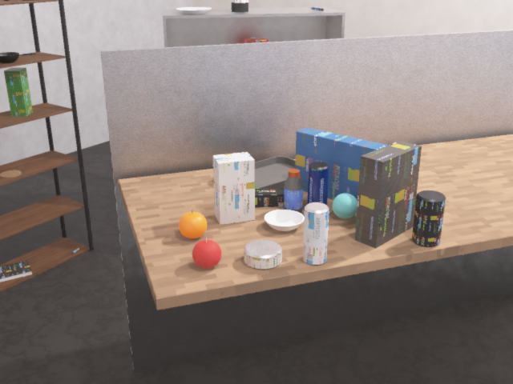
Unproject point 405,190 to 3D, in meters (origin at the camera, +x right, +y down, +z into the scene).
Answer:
(0.356, -0.003, 1.402)

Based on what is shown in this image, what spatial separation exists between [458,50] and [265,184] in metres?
0.885

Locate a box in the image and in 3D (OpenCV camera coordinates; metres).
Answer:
[387, 193], at (0.301, 0.003, 1.346)

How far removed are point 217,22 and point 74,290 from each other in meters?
1.390

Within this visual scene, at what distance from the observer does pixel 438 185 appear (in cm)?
174.9

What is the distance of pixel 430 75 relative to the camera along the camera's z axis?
2055mm

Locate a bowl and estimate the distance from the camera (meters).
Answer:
(284,219), 1.513 meters

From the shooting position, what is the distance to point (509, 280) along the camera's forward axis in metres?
2.559

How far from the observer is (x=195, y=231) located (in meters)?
1.397

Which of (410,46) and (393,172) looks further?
(410,46)

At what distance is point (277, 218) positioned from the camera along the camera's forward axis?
4.959 feet

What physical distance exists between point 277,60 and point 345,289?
94.7 cm

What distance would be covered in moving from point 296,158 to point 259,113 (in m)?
0.286

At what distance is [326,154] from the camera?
5.298ft

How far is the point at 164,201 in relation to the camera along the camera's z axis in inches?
64.71

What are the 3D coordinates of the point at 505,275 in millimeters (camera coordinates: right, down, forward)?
(1078, 363, 2540)

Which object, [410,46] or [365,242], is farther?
[410,46]

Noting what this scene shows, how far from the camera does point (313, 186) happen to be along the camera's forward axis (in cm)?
152.2

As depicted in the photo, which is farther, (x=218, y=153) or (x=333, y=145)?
(x=218, y=153)
